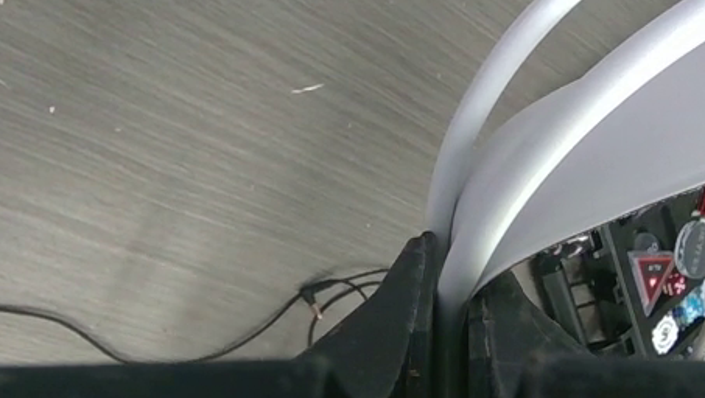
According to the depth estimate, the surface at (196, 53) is 45.4 centimetres from the camera.
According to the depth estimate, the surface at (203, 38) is 45.4 centimetres from the camera.
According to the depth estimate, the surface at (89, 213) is 43.8 centimetres from the camera.
